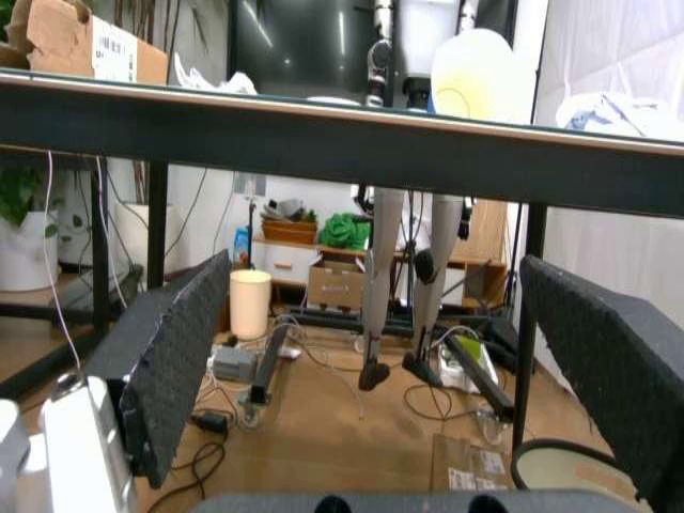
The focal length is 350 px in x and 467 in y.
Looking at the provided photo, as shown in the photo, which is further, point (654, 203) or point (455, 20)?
point (455, 20)

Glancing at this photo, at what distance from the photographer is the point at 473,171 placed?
0.309m

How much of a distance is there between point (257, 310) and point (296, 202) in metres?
0.707

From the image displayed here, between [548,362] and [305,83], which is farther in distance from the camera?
[305,83]

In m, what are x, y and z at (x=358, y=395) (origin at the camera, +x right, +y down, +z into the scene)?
(0.090, 0.485, 1.608)

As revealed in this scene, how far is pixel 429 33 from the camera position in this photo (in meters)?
1.126

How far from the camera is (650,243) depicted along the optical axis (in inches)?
51.01

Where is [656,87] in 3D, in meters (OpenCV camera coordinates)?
(1.218, -0.486, 1.321)

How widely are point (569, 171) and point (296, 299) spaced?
7.645 ft

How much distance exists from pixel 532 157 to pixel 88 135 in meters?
0.401

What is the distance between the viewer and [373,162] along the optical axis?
312 millimetres

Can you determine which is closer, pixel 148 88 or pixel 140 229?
pixel 148 88

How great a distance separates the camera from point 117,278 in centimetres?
215.4

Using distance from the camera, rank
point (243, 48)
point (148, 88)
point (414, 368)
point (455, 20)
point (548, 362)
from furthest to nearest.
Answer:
point (243, 48) > point (548, 362) > point (414, 368) > point (455, 20) > point (148, 88)

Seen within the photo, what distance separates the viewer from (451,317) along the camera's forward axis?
2.133m

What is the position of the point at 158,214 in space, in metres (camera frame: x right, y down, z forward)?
(-0.536, -0.094, 1.024)

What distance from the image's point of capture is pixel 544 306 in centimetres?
11.3

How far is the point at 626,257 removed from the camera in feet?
4.567

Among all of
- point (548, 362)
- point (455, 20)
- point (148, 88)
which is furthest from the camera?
point (548, 362)

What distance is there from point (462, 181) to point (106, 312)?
1.958 metres

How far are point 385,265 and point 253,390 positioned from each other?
23.33 inches

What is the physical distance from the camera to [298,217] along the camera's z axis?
2.454 m

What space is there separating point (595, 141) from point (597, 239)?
5.127 ft
